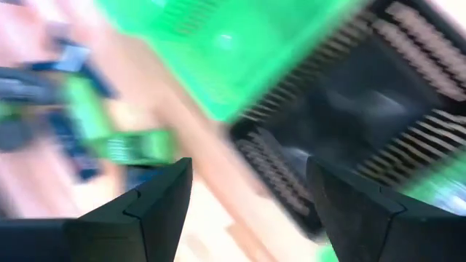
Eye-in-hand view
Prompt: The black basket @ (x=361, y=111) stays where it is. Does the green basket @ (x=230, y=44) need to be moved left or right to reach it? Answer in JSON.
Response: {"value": "right"}

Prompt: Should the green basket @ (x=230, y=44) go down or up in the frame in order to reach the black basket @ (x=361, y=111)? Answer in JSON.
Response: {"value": "down"}

